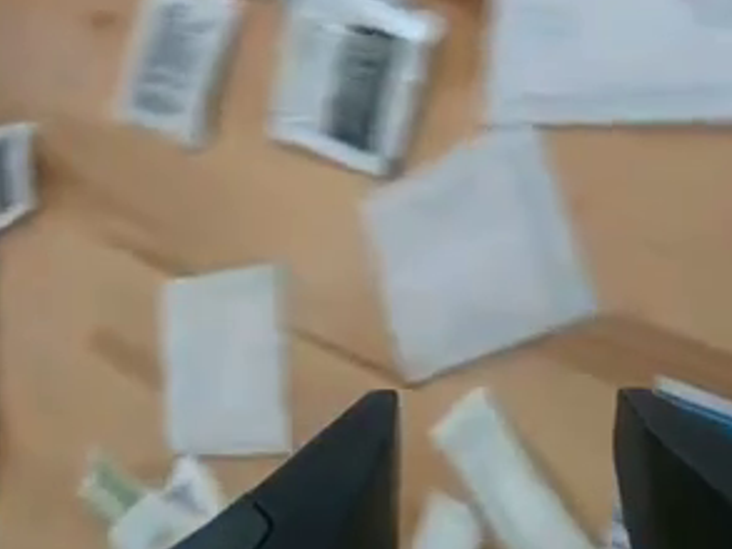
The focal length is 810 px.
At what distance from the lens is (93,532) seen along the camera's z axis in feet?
1.083

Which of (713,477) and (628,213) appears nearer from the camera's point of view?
(713,477)

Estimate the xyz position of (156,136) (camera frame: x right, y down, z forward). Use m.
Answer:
(-0.078, -0.052, 0.319)

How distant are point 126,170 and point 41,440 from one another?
4.75 inches

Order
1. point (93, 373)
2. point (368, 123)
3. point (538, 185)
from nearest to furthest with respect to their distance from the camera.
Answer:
point (538, 185) → point (368, 123) → point (93, 373)

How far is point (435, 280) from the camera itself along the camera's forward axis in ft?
0.785

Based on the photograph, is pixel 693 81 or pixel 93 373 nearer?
pixel 693 81

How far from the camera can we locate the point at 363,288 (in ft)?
0.839

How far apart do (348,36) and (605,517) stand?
162 millimetres

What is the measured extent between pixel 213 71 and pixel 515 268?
0.141m

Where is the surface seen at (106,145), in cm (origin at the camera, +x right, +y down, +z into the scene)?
(-10.2, -5.1, 33.8)

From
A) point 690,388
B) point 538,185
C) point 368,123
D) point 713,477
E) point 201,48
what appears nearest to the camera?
point 713,477

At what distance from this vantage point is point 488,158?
0.231m

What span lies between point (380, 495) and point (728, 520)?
35 mm

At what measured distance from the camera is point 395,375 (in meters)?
0.246

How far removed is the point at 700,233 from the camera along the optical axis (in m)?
0.193

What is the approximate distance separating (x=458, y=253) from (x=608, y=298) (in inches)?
1.87

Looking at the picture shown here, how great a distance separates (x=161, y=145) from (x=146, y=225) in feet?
0.101

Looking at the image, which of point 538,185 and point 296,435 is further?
point 296,435

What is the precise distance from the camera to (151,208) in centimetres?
31.9

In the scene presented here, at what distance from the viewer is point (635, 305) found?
0.202m

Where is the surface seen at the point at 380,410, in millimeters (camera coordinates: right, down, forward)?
(2, 16, 98)

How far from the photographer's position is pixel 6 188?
1.232 ft
